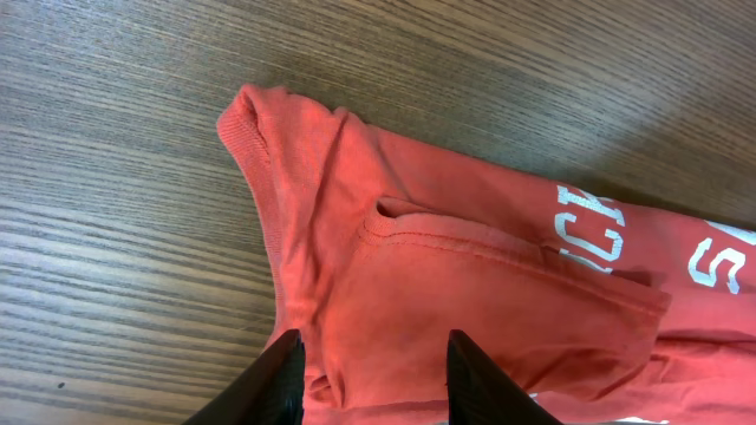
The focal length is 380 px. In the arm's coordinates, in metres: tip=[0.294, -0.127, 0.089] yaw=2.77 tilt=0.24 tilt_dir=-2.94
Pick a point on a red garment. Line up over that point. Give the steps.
Red garment: at (418, 235)
Where the gripper would land: (338, 224)
Gap right in the image ≈ 0.036 m
Gap up in the image ≈ -0.005 m
Image right, in the arm's axes = (cos(yaw), sin(yaw)) = (cos(2.77), sin(2.77)) = (-0.932, 0.363)
Image up, in the arm's axes = (-sin(yaw), cos(yaw)) = (-0.363, -0.932)
Move = gap right × image right + gap up × image up = 0.036 × (-0.932, 0.363) + (-0.005) × (-0.363, -0.932) = (-0.032, 0.018) m
New position = tip + move = (0.294, -0.127) + (-0.032, 0.018) = (0.262, -0.109) m
Length of the move = √((-0.032)² + 0.018²) = 0.037 m
Lined up before moving (within 0.02 m)? 0.037 ≥ 0.02, so no
